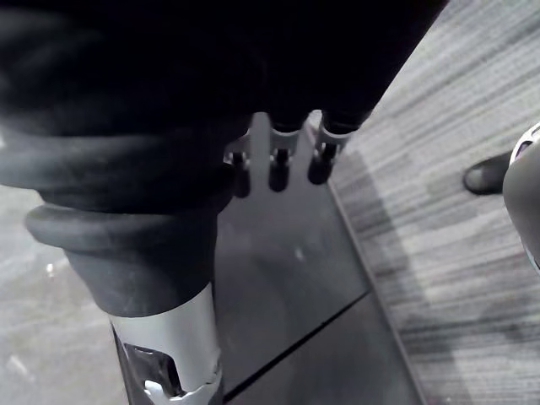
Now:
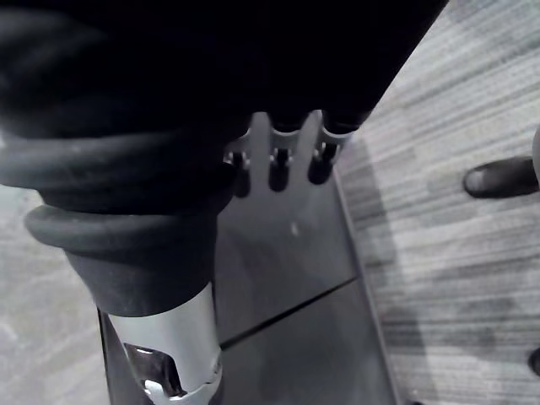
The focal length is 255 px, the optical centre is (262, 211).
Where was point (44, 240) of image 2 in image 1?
on the gripper
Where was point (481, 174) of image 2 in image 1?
[480, 171]
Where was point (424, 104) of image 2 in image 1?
[412, 110]
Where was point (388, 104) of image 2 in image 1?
[378, 114]
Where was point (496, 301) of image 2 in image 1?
[516, 297]
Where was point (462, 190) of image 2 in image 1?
[463, 189]
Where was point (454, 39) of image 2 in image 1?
[430, 46]
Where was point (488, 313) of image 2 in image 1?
[510, 310]
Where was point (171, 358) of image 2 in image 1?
on the gripper
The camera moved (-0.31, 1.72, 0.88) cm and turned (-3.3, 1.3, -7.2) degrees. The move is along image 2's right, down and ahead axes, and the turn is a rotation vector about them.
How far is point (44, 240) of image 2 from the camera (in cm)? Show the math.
Match in image 1: it moves with the camera, so can't triangulate
Estimated depth: about 6.1 cm
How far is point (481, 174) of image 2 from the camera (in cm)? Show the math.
Match in image 1: (480, 171)
Lens distortion: small
With the camera's turn undone = (480, 171) rotated by (3.3, -1.3, 7.2) degrees = (476, 184)
Shift in y = 184 - 174 = 10 px
Pixels from centre = 184 - 211 = -27 px
Depth = (focal length * move down - pixels from centre * move ahead) / shift = (255 * 1.72 - (-27) * 0.88) / 10 = (438.6 - (-23.76)) / 10 = 462.36 / 10 = 46.2 cm
